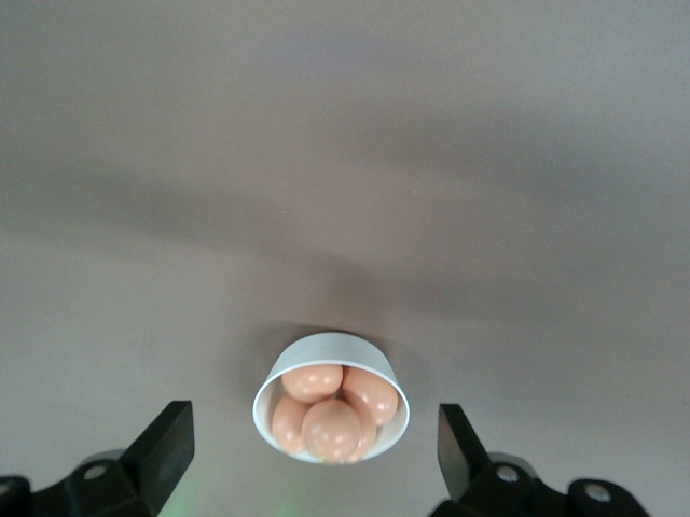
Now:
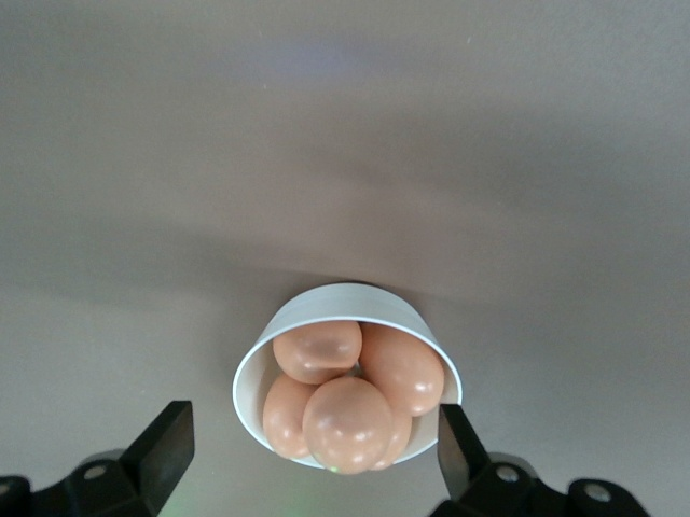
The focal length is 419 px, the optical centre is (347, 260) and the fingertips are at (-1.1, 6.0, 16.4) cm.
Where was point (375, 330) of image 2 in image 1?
[352, 369]
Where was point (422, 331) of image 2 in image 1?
[383, 370]
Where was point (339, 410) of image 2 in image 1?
[326, 421]
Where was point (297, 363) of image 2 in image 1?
[298, 388]
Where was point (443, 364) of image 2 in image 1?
[397, 393]
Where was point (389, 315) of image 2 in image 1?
[362, 359]
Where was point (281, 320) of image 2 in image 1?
[287, 360]
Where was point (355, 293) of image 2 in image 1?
[339, 342]
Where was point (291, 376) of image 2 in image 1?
[294, 397]
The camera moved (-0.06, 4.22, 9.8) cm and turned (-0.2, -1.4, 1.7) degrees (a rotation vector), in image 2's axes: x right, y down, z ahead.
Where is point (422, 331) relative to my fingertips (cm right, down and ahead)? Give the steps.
In image 1: (383, 370)
Lens distortion: small
Without the rotation = (383, 370) rotated by (0.2, 1.4, -1.7) degrees = (397, 367)
Shift in y = 367 - 331 = 36 px
Pixels from centre = 367 - 260 = 107 px
Depth = (focal length * move down - pixels from centre * move ahead) / shift = (419 * 4.22 - 107 * 9.8) / 36 = (1768.18 - 1048.6) / 36 = 719.58 / 36 = 20.0 cm
Right of the camera = (x - centre x) * depth / focal length = (422 - 347) * 20.0 / 419 = 3.6 cm
Down from the camera = (y - centre y) * depth / focal length = (331 - 260) * 20.0 / 419 = 3.4 cm
Offset = (right, down, depth) - fingertips = (3.6, 3.4, 20.0) - (-1.1, 6.0, 16.4) = (4.7, -2.6, 3.6) cm
Between the fingers? no
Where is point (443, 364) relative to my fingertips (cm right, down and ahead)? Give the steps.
In image 1: (397, 393)
Lens distortion: small
Without the rotation = (397, 393) rotated by (0.2, 1.4, -1.7) degrees = (411, 390)
Shift in x = 411 - 443 = -32 px
Pixels from centre = 411 - 347 = 64 px
Depth = (focal length * move right - pixels from centre * move ahead) / shift = (419 * (-0.06) - 64 * 9.8) / (-32) = (-25.14 - 627.2) / (-32) = -652.34 / (-32) = 20.4 cm
Right of the camera = (x - centre x) * depth / focal length = (443 - 347) * 20.4 / 419 = 4.7 cm
Down from the camera = (y - centre y) * depth / focal length = (364 - 260) * 20.4 / 419 = 5.1 cm
Offset = (right, down, depth) - fingertips = (4.7, 5.1, 20.4) - (-1.1, 6.0, 16.4) = (5.8, -0.9, 4.0) cm
Between the fingers? no
